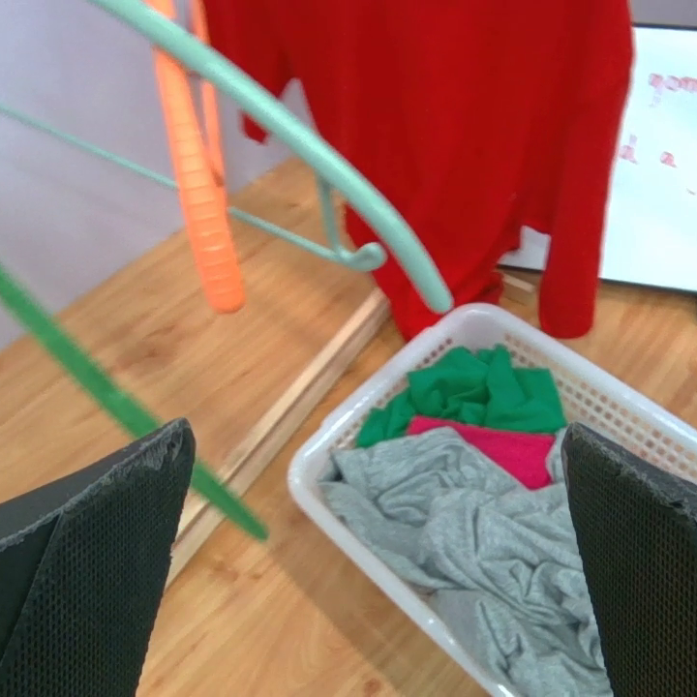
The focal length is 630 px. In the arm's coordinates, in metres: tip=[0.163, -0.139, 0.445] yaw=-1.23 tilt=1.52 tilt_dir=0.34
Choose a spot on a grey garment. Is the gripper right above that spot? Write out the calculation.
Grey garment: pixel (471, 535)
Where the gripper would land: below the image
Gap right in the image ≈ 0.039 m
Gap up in the image ≈ 0.098 m
Image right, in the arm's axes = (cos(yaw), sin(yaw)) = (cos(-1.23), sin(-1.23)) = (0.334, -0.942)
Image up, in the arm's axes = (-sin(yaw), cos(yaw)) = (0.942, 0.334)
Move = gap right × image right + gap up × image up = 0.039 × (0.334, -0.942) + 0.098 × (0.942, 0.334) = (0.105, -0.004) m
Target = tip + move = (0.163, -0.139) + (0.105, -0.004) = (0.268, -0.143) m
Length of the move = √(0.105² + (-0.004)²) = 0.105 m
Lined up (within 0.02 m)? 0.105 ≥ 0.02, so no
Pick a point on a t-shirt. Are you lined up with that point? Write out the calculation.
T-shirt: pixel (468, 90)
Where the gripper would land: below the image
Gap right in the image ≈ 0.057 m
Gap up in the image ≈ 0.410 m
Image right, in the arm's axes = (cos(yaw), sin(yaw)) = (cos(-1.23), sin(-1.23)) = (0.334, -0.942)
Image up, in the arm's axes = (-sin(yaw), cos(yaw)) = (0.942, 0.334)
Move = gap right × image right + gap up × image up = 0.057 × (0.334, -0.942) + 0.410 × (0.942, 0.334) = (0.405, 0.083) m
Target = tip + move = (0.163, -0.139) + (0.405, 0.083) = (0.568, -0.056) m
Length of the move = √(0.405² + 0.083²) = 0.413 m
Lined up (within 0.02 m)? 0.413 ≥ 0.02, so no
